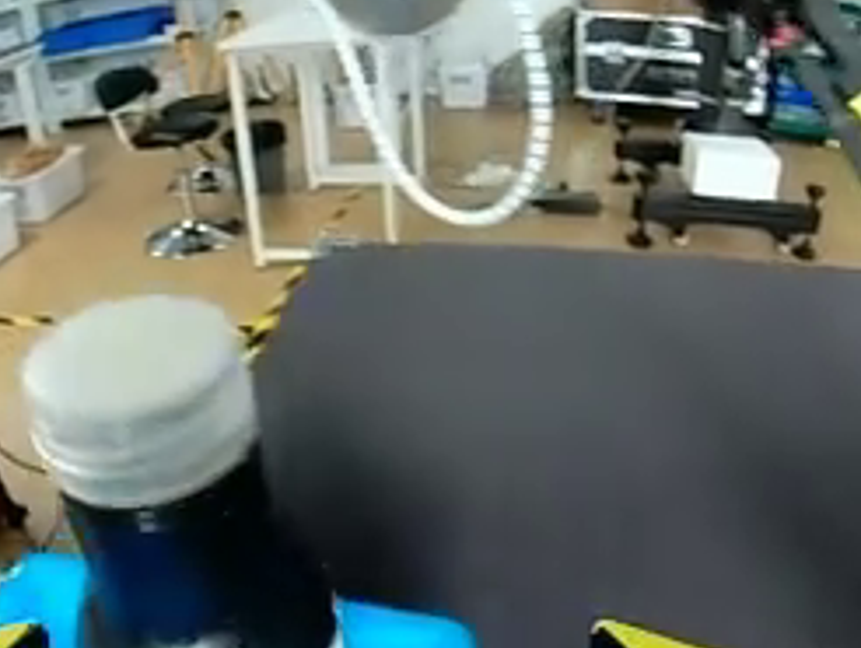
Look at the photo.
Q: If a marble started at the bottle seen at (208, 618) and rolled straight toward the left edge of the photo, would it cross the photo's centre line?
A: No
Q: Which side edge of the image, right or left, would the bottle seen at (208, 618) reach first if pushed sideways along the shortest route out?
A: Left
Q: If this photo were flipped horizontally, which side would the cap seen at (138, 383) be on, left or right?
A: Right
